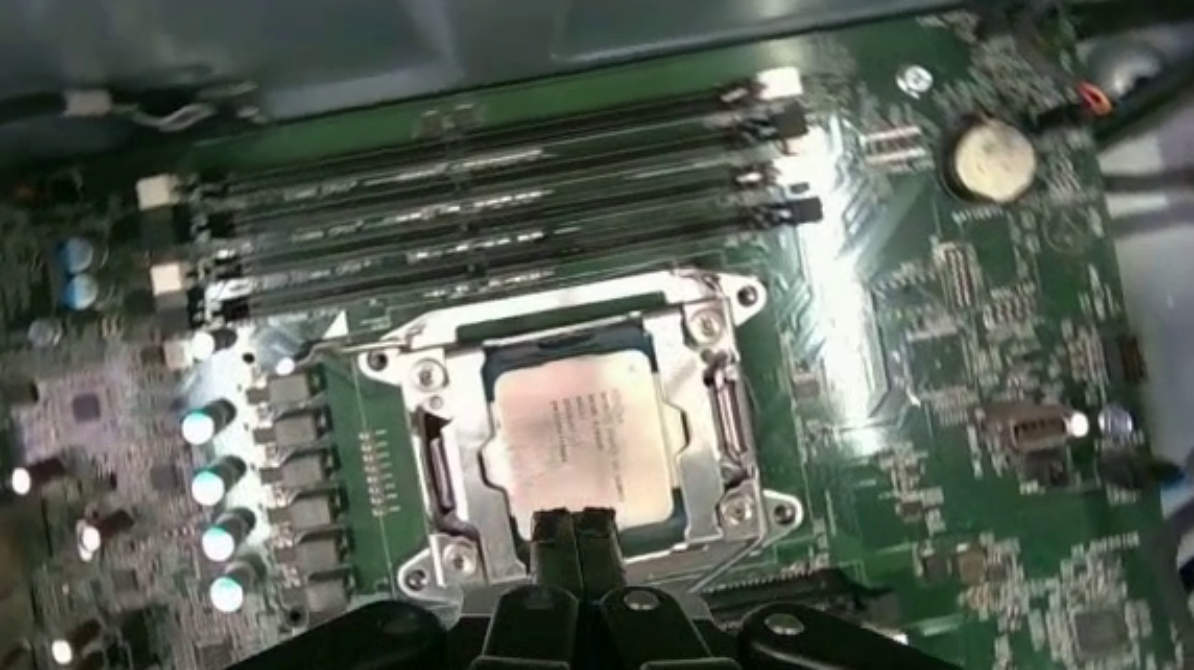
[request] Say the depth of the green board at x=944, y=339.
[reply] 21.1 cm
[request] Would you mind estimating how wide the round silver battery at x=990, y=153 is?
[reply] 2.2 cm
[request] Kindly provide the distance between the cpu at x=572, y=431 and the green board at x=944, y=339.
[reply] 9.9 cm
[request] How far does the camera sit from the round silver battery at x=990, y=153?
[reply] 20.5 cm
